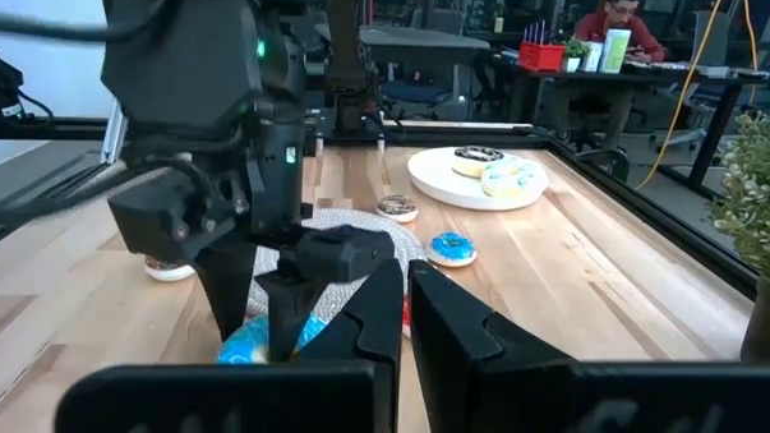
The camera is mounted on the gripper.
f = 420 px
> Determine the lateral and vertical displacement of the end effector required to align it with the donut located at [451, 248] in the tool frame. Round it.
right by 0.07 meters, then down by 0.13 meters
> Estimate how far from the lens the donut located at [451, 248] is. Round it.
0.41 meters
